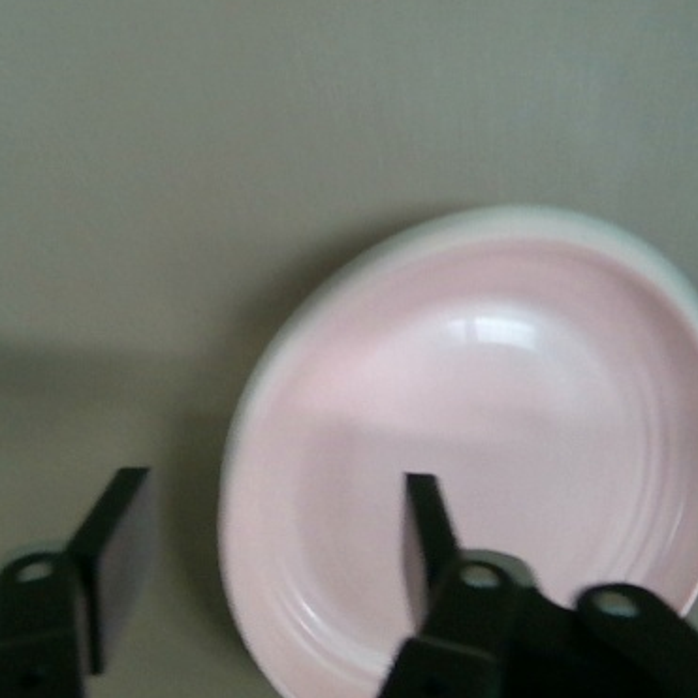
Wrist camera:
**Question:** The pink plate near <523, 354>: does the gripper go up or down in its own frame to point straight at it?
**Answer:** up

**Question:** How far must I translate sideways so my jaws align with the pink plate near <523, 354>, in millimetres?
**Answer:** right by 80 millimetres

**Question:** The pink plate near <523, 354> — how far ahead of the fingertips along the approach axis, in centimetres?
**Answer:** roughly 9.2 centimetres

